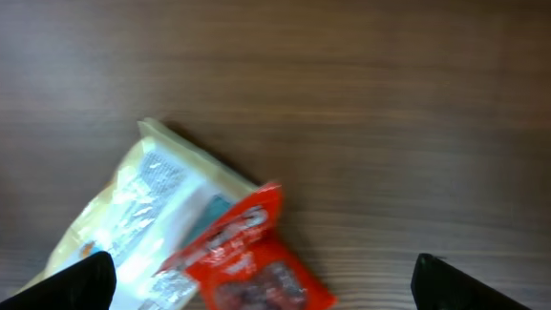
Along the line the hand is pointing, how far ahead of the fingertips does the red packet lie? Answer in centimetres. Return JSON.
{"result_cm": 11.8}

Where is the red packet vertically relative to where my hand is pointing, in the wrist camera image? Answer in centimetres. Return JSON. Use signs: + is down.
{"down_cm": 14.2}

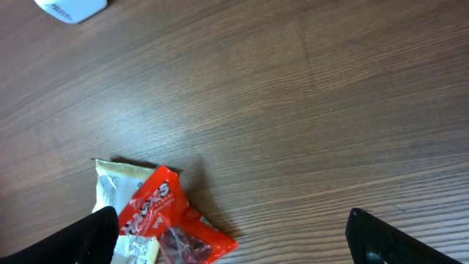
Along the line the hand is pointing, how far ahead of the fingertips does the white barcode scanner lie? Answer in centimetres. Return JSON.
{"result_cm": 33.9}

Where is the white barcode scanner vertically relative to where my hand is pointing, in the wrist camera image? Answer in centimetres. Return JSON. Use signs: + is down.
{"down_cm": -8.9}

